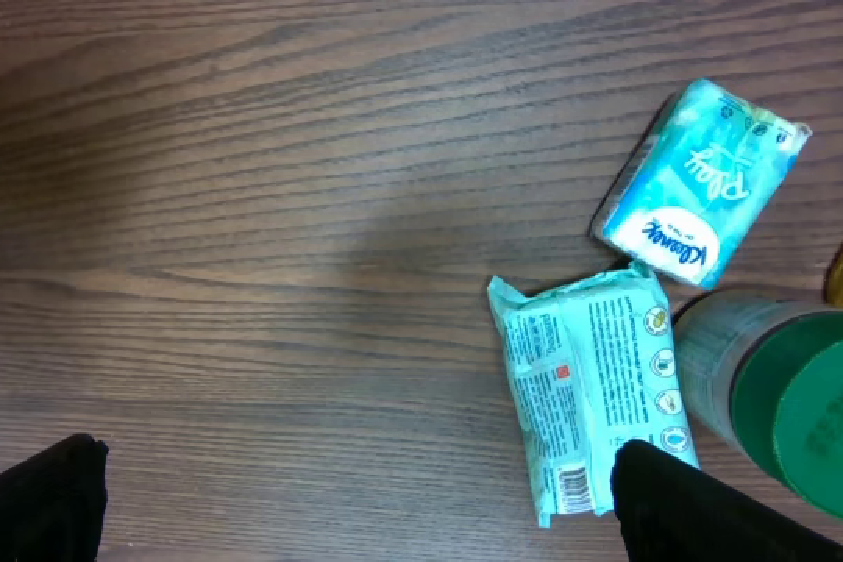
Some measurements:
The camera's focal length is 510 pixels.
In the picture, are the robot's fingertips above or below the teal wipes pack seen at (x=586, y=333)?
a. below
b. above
a. below
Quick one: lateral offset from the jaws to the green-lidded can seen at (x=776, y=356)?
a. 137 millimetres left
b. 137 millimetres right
b. 137 millimetres right
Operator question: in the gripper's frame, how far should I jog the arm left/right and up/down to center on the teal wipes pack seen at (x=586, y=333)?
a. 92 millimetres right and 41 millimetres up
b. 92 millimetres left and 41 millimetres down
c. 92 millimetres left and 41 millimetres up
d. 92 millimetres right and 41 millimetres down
d. 92 millimetres right and 41 millimetres down
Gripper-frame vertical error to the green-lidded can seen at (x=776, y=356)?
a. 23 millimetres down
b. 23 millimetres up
a. 23 millimetres down
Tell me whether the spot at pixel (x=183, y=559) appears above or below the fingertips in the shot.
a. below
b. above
a. below
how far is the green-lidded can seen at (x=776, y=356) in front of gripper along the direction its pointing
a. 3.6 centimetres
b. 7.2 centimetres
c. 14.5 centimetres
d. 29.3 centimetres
b. 7.2 centimetres
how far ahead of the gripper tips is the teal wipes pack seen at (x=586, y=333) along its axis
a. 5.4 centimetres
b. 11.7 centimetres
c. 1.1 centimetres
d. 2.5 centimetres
b. 11.7 centimetres
